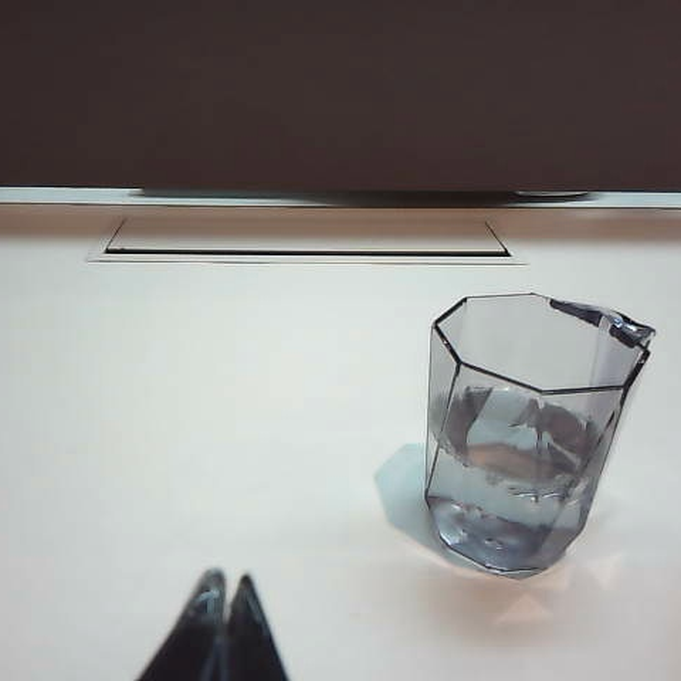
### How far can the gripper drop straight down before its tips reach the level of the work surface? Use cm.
Approx. 16 cm.

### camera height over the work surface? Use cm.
Approx. 24 cm.

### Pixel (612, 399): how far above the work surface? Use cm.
Approx. 10 cm.

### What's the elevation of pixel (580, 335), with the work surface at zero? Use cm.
Approx. 9 cm.

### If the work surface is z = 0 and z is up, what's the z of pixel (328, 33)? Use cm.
Approx. 18 cm.

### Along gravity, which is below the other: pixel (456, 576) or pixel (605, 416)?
Pixel (456, 576).

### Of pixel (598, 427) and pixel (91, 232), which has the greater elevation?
Pixel (598, 427).

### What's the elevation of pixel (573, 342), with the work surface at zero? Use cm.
Approx. 9 cm.

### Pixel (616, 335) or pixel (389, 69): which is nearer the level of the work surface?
Pixel (616, 335).

